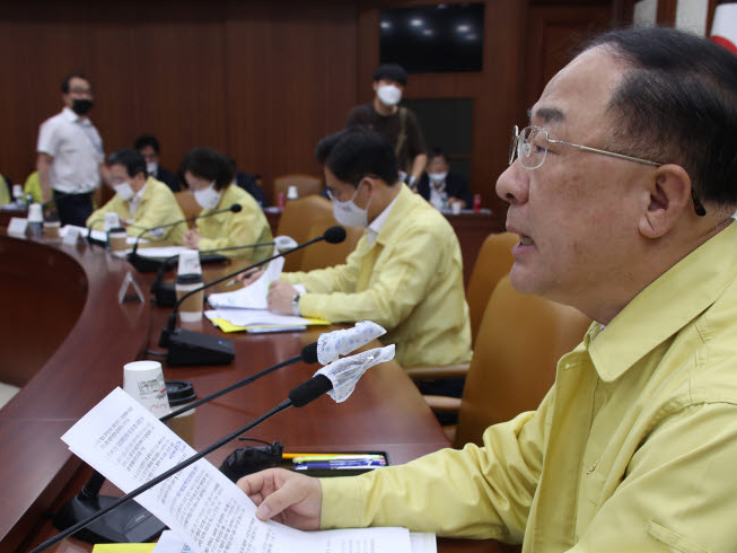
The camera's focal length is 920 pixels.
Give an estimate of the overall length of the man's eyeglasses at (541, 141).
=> 6.2 inches
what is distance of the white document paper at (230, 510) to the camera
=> 29.2 inches
